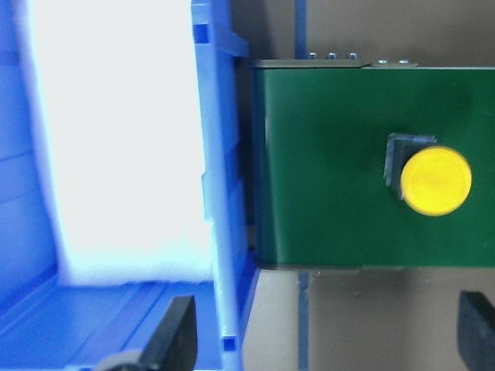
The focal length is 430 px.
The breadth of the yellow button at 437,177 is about 0.039m.
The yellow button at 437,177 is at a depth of 0.248m.
